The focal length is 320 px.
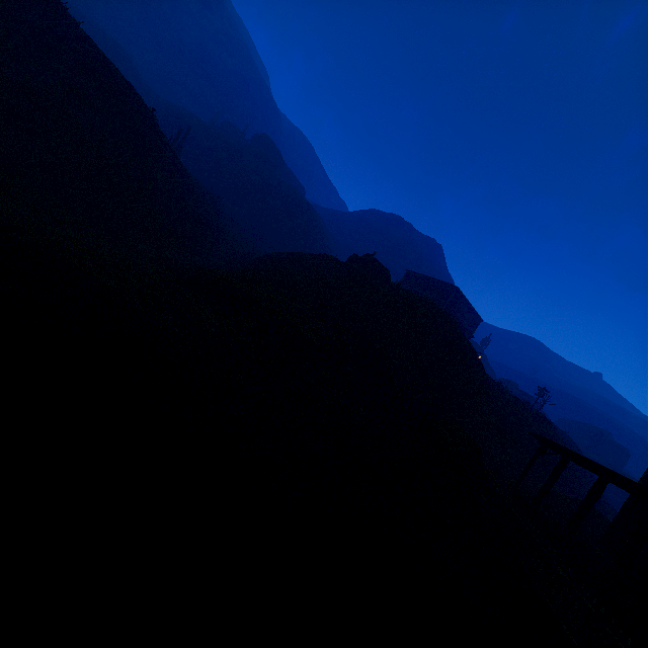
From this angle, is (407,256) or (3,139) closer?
(3,139)

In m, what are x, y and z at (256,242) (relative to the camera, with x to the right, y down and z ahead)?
(-10.21, -12.36, 49.12)

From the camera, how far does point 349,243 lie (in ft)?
252

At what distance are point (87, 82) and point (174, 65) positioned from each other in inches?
2651

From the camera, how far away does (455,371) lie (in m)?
21.6

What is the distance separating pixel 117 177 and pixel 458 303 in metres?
36.5

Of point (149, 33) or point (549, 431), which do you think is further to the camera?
point (149, 33)

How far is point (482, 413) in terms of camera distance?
21.7 metres

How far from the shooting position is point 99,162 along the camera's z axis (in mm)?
20328

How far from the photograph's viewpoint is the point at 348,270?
26547mm

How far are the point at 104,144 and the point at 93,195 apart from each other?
3.97m

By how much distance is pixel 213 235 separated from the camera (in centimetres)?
3300

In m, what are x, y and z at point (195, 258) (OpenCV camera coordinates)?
(-10.80, -5.51, 27.31)

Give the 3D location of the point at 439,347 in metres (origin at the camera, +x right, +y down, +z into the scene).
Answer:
(7.90, 1.62, 22.08)

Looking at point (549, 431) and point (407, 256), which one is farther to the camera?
point (407, 256)

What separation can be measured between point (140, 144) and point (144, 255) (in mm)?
10170

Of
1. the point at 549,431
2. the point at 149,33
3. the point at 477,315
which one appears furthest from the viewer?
the point at 149,33

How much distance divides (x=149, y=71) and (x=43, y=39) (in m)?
60.0

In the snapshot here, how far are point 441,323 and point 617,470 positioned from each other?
4869cm

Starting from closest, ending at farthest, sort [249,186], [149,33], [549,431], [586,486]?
[549,431], [586,486], [249,186], [149,33]

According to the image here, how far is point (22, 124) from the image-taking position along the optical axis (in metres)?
17.7

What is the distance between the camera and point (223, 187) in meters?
50.8

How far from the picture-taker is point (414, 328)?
73.7 feet
